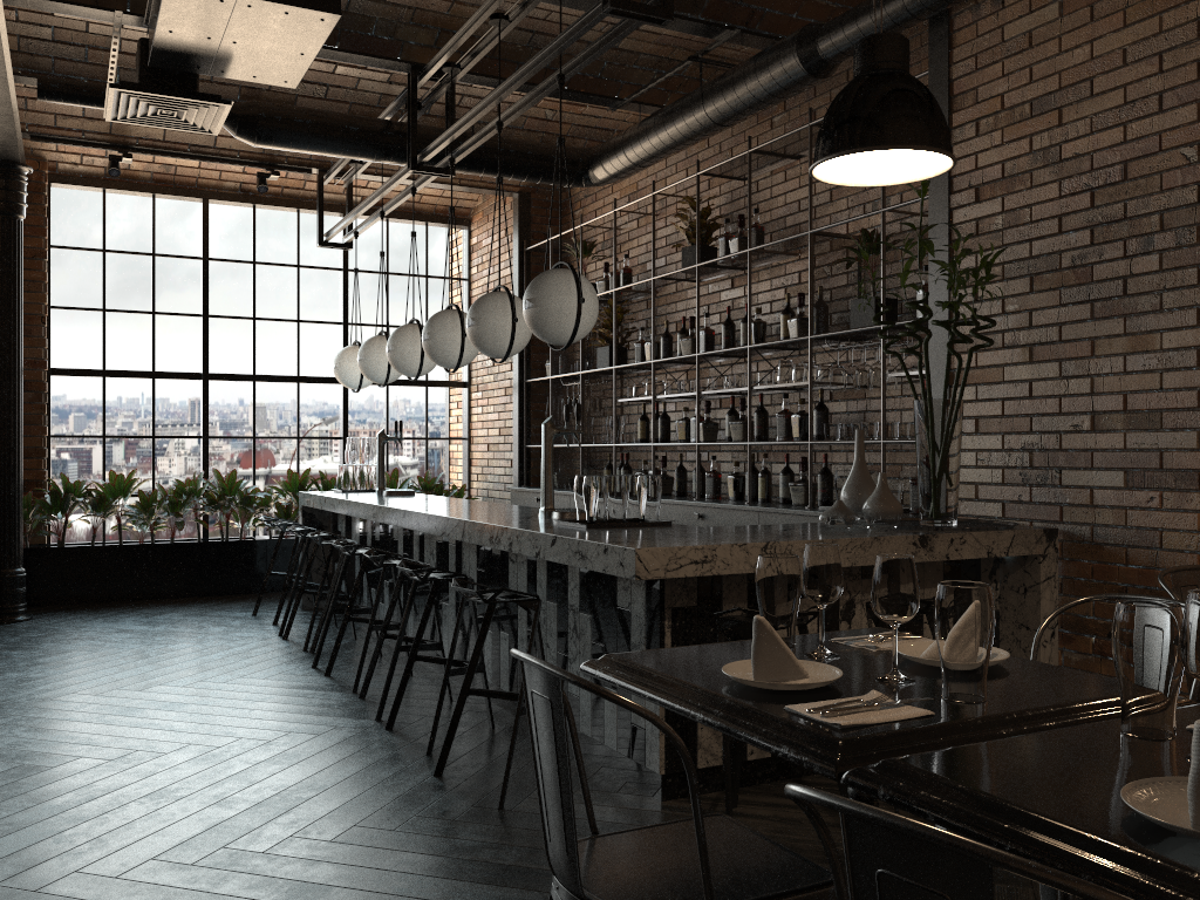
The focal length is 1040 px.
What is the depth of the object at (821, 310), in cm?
579.8
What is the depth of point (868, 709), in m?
1.78
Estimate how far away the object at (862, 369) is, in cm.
560.2
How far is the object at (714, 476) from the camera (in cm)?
675.1
